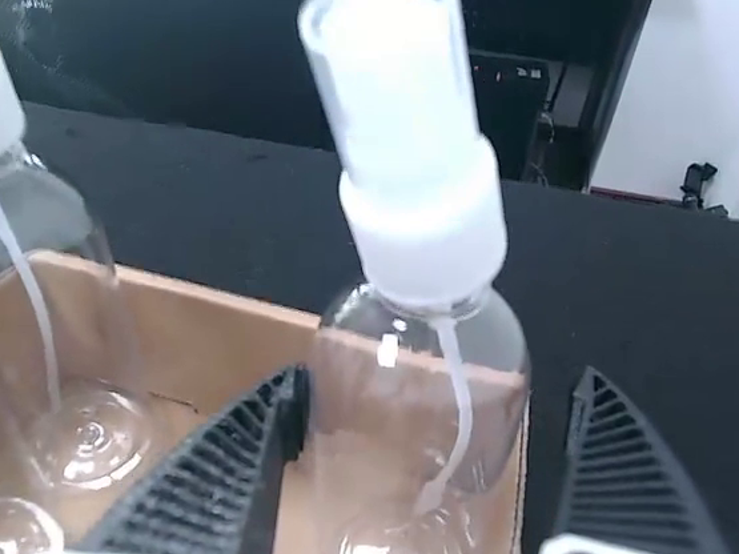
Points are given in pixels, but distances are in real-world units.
Euclidean point (613, 77)–point (139, 61):
119 cm
viewer distance to point (613, 77):
147 cm
farther one between point (726, 514) and point (139, 61):
Point (139, 61)
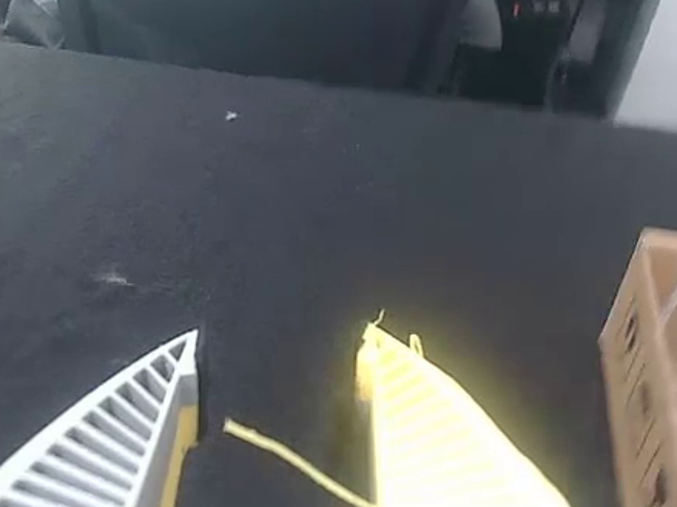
Euclidean point (562, 80)–point (506, 190):
133 cm
viewer distance to point (562, 80):
159 cm
farther one between point (633, 19) and point (506, 190):
Point (633, 19)
